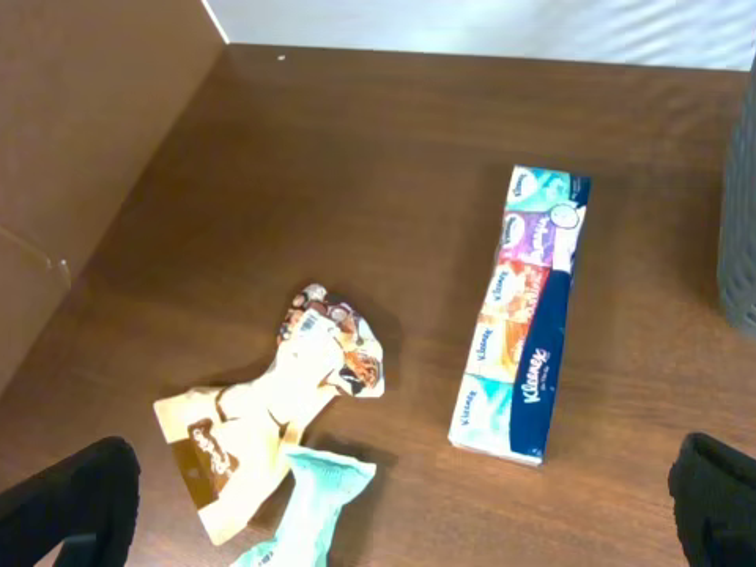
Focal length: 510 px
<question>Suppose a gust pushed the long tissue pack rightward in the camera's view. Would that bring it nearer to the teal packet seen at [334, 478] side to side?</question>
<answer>no</answer>
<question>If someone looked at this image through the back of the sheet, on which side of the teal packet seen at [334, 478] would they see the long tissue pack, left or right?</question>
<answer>left</answer>
